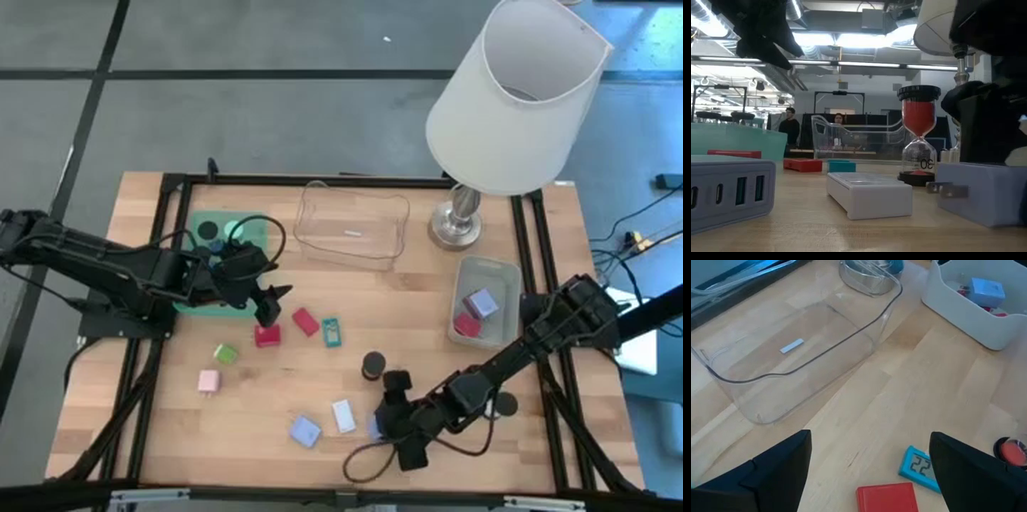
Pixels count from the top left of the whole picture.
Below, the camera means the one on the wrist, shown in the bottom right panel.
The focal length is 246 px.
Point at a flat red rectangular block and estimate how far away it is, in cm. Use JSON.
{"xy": [888, 502], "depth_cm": 25.8}
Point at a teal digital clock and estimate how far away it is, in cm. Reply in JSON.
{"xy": [920, 468], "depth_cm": 28.7}
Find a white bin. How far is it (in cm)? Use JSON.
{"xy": [988, 305], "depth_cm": 42.7}
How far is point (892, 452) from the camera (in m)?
0.306
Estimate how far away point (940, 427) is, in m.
0.333
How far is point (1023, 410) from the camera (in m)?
0.365
